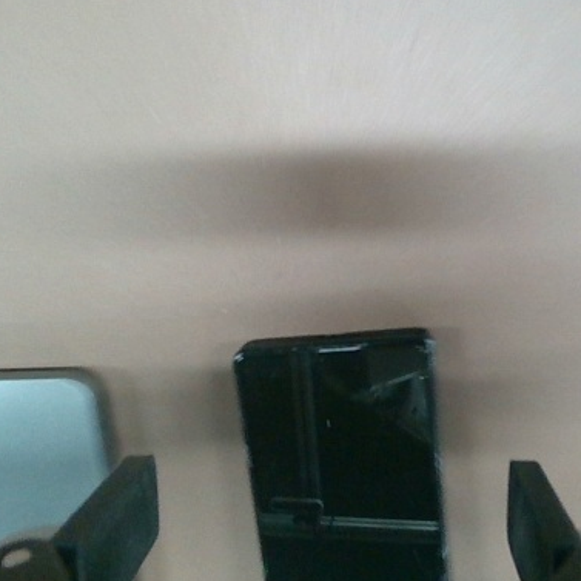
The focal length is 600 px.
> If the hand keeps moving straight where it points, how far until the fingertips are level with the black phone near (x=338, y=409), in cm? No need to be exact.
5 centimetres.
